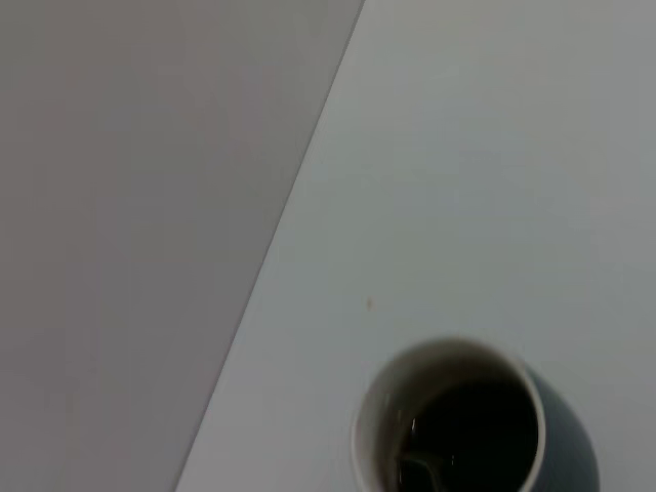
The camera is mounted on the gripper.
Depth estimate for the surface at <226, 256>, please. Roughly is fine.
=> Approx. 44 cm
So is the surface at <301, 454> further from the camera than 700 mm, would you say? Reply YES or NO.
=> NO
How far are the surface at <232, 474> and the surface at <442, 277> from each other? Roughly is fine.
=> Approx. 18 cm
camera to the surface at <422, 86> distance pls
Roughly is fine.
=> Approx. 48 cm
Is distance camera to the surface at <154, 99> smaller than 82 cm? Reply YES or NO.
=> YES
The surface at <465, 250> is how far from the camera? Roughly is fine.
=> Approx. 38 cm
